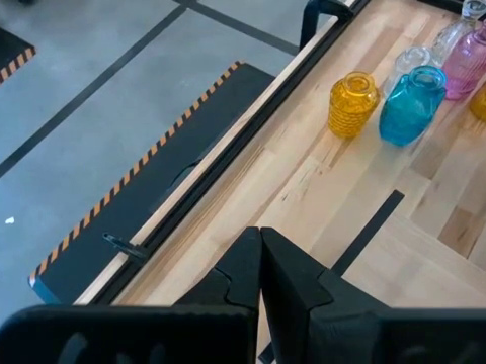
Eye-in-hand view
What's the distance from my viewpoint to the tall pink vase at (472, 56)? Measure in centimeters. 49.6 centimeters
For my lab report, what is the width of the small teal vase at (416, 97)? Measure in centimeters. 6.5 centimeters
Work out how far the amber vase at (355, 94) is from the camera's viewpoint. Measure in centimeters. 47.2 centimeters
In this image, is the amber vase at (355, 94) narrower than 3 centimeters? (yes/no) no
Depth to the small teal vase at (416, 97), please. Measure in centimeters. 44.4 centimeters
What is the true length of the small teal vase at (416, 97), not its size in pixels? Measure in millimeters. 125 millimeters
